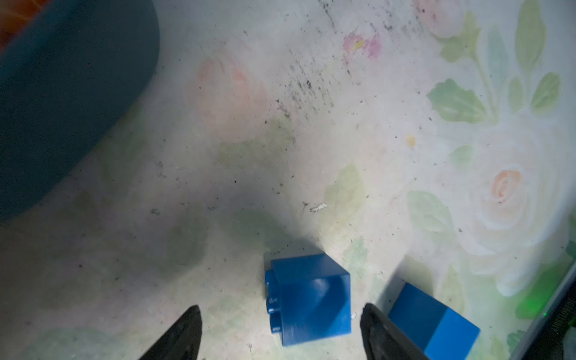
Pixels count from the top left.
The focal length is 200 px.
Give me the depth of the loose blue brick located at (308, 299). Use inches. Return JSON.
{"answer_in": 4.0}
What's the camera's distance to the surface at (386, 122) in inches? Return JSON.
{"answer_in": 5.4}
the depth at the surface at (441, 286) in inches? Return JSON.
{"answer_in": 6.2}
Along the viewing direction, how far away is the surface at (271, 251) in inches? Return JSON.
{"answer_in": 5.1}
